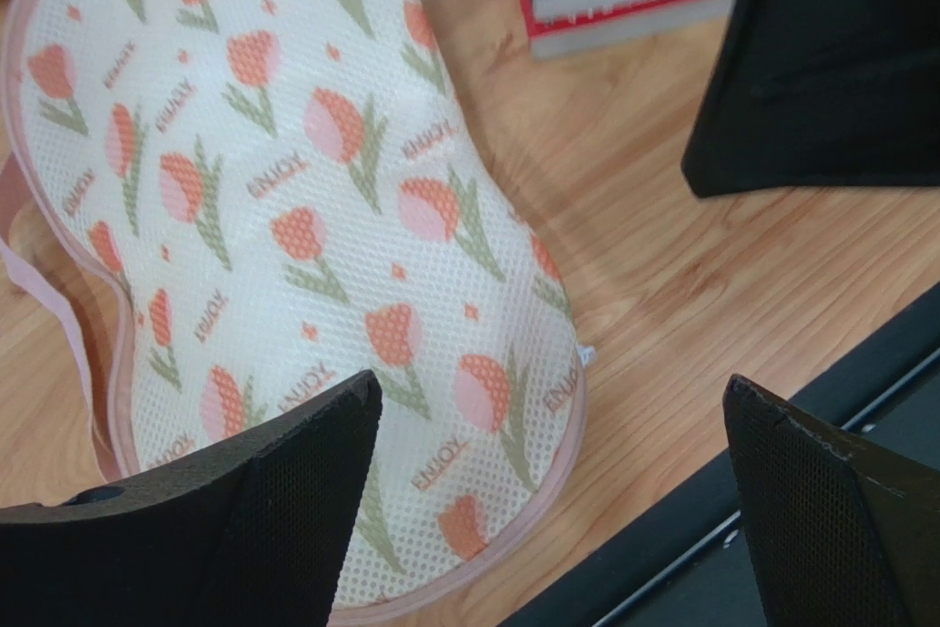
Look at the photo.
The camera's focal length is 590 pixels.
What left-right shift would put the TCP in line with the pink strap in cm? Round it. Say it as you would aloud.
twenty-six centimetres left
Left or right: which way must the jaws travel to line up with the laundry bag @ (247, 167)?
left
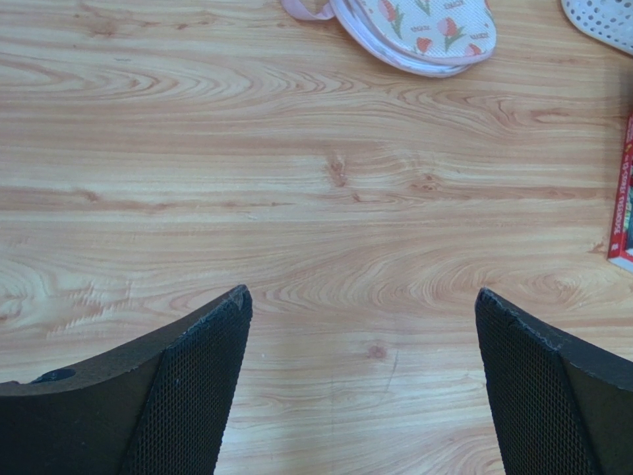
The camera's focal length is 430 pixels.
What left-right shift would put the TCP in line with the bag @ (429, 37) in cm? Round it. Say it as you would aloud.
seven centimetres right
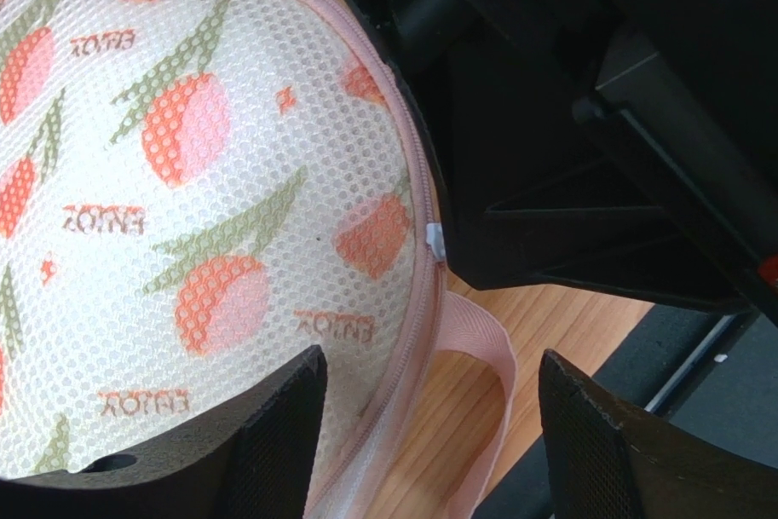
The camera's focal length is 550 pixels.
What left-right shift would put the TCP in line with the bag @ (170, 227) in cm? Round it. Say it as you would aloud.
seven centimetres left
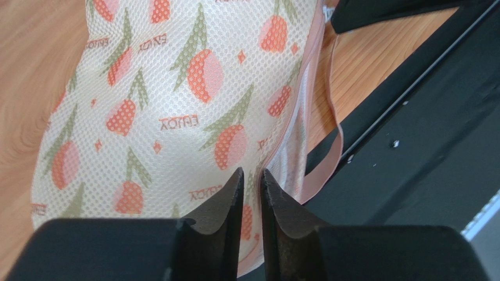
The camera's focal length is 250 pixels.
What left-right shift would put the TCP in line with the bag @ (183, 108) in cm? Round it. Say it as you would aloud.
four centimetres left
